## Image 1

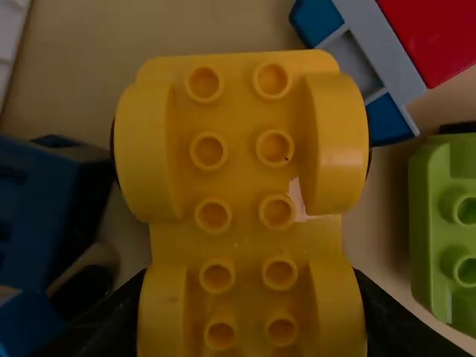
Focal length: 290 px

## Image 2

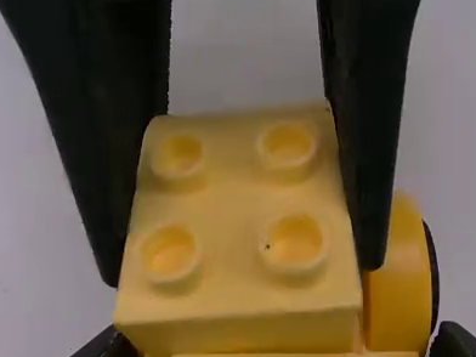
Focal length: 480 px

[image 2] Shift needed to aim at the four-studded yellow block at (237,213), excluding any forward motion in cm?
Left: 0.7 cm, up: 3.5 cm
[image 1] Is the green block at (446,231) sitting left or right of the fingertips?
Right
